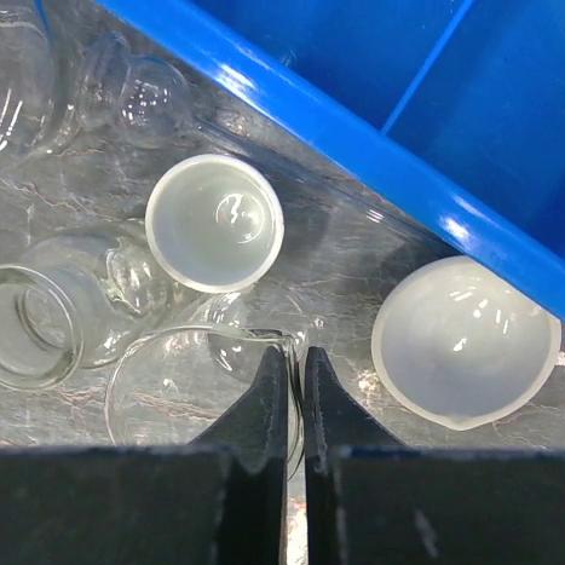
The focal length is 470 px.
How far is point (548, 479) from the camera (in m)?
0.033
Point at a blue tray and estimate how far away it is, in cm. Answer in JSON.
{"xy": [528, 126], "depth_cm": 16.8}
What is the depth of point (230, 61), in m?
0.094
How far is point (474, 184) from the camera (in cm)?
17.3
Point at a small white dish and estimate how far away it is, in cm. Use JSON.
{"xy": [466, 350], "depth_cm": 17.4}
